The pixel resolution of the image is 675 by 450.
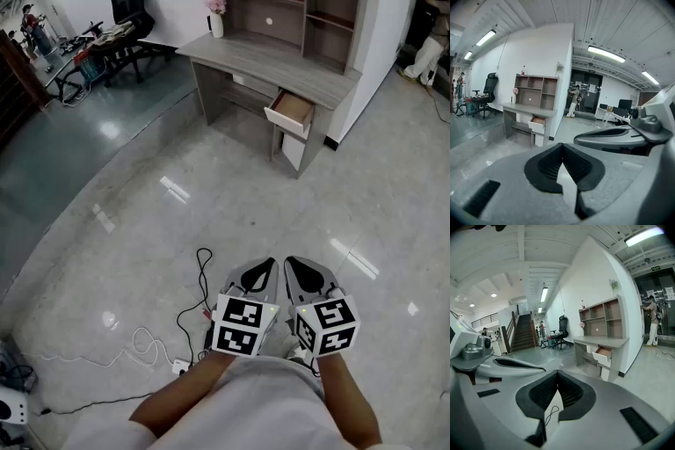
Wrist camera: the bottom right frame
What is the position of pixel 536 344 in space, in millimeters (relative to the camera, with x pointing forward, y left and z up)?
(3002, 1241, -327)

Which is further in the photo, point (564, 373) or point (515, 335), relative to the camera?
point (515, 335)

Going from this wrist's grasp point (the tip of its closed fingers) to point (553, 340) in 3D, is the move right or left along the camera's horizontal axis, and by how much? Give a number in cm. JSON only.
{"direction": "left", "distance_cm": 33.4}

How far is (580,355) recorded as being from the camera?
154.6 cm

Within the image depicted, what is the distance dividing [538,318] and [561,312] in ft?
7.830

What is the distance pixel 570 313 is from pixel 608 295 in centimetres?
127.5

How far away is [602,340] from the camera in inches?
34.68

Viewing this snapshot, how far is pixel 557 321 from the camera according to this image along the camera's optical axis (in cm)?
312.0

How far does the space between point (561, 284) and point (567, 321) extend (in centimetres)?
138.2

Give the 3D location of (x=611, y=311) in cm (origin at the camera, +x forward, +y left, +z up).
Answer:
(89.7, -79.3, 40.6)

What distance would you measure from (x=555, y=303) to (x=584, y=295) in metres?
1.902

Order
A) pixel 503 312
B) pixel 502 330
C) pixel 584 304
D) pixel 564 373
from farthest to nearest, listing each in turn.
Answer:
pixel 503 312, pixel 502 330, pixel 584 304, pixel 564 373

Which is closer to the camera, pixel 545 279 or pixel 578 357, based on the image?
pixel 578 357

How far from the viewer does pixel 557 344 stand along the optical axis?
2620mm

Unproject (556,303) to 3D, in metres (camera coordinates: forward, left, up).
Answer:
(2.811, 0.255, 1.551)

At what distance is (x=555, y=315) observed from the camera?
3.218 metres

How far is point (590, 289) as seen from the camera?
3.683 ft

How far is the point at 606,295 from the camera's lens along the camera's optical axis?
878 millimetres

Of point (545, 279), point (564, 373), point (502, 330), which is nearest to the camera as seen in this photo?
point (564, 373)

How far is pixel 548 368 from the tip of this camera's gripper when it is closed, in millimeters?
1538

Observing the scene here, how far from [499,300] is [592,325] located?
5164mm

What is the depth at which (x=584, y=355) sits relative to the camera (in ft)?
4.866

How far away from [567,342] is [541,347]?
3.835 ft

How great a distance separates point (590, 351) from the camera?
156.1cm

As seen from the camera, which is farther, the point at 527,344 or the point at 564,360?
the point at 527,344

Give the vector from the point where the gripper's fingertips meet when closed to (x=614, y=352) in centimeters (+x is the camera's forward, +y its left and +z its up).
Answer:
(57.5, -63.3, -12.7)

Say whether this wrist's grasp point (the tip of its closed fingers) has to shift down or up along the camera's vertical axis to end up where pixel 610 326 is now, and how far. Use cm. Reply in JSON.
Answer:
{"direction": "up", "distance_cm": 23.7}
